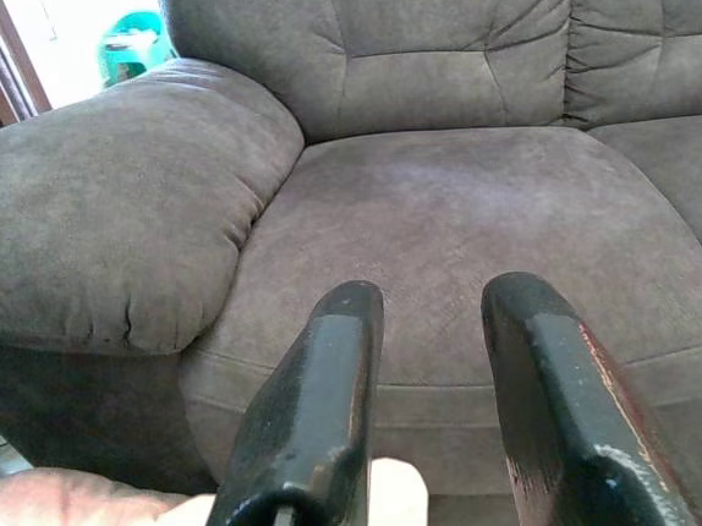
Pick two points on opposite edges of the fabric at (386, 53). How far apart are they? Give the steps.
Actual span ≈ 62.0 cm
Edge pixels: (184, 53), (564, 53)
Apparent span = 564 - 184 = 380 px
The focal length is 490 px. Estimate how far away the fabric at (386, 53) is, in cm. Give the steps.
Depth = focal length × actual span / apparent span = 490 × 62.0 / 380 = 79.9 cm
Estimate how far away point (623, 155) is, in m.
0.675
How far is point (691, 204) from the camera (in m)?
0.545
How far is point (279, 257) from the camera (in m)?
0.487
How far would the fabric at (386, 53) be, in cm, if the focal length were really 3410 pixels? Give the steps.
Depth = focal length × actual span / apparent span = 3410 × 62.0 / 380 = 556.4 cm
